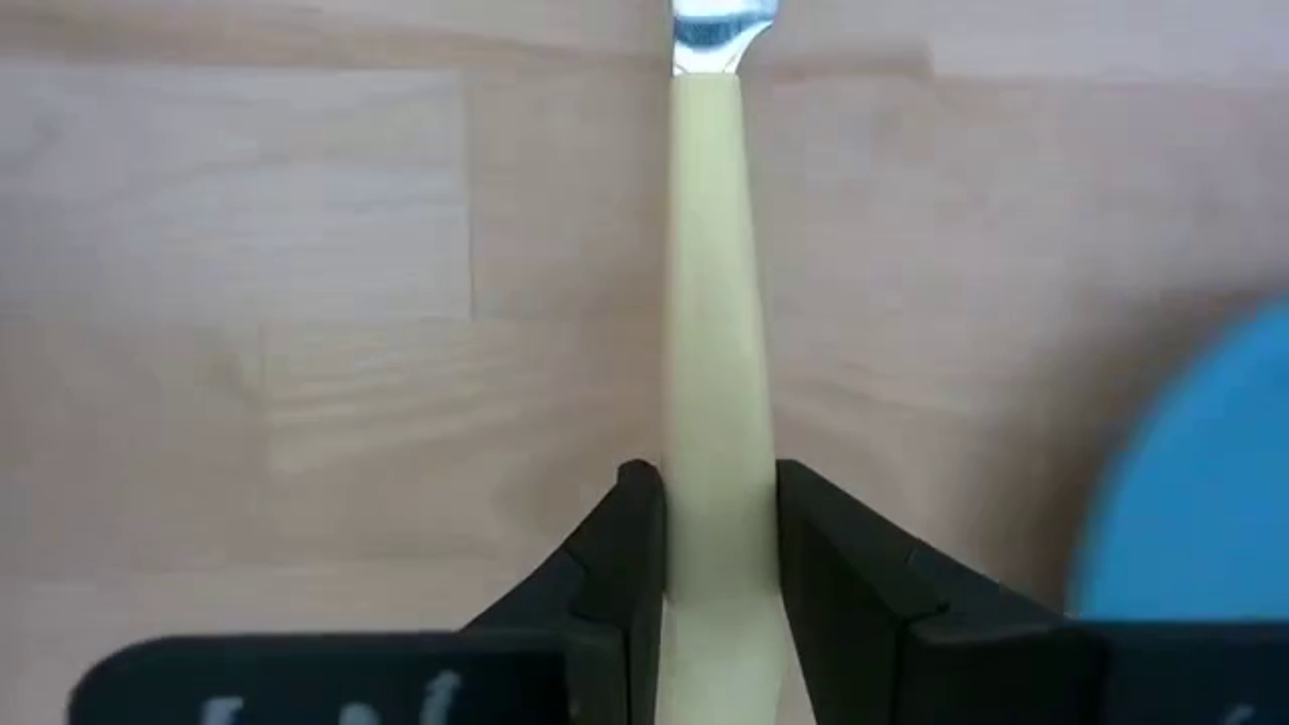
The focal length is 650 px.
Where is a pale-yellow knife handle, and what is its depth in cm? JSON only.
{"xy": [728, 643], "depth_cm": 10.5}
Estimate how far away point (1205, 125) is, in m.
0.135
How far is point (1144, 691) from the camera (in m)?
0.036
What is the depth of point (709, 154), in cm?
10.6
